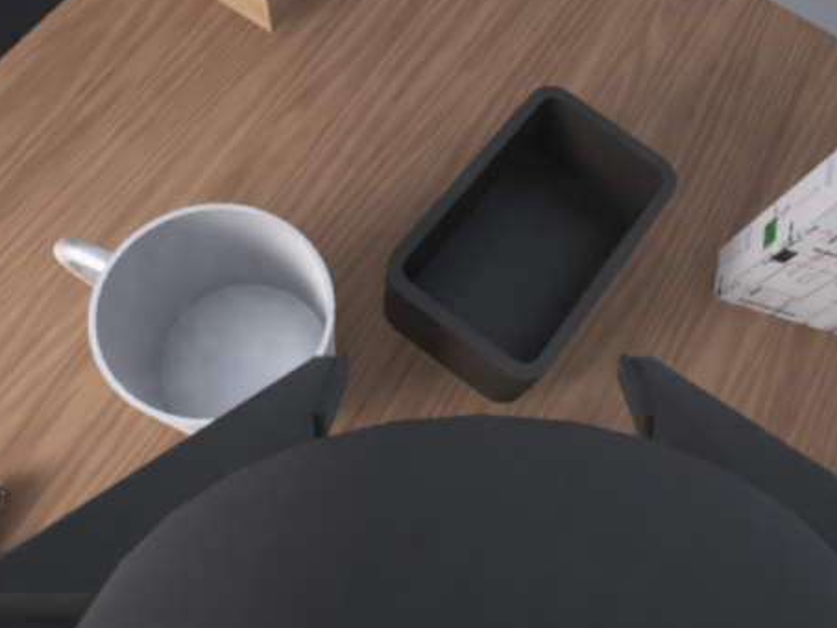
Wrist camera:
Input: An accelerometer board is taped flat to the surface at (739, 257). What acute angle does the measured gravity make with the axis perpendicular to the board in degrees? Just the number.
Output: 90
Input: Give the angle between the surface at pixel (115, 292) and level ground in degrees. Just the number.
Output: 88
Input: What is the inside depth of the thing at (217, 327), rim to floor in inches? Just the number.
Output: 3
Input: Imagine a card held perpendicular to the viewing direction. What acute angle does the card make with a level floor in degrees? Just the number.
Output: 18
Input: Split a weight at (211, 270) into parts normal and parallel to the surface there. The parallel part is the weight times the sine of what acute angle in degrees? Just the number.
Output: 88
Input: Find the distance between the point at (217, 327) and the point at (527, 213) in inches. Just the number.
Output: 7
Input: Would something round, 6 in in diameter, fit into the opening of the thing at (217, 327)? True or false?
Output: false
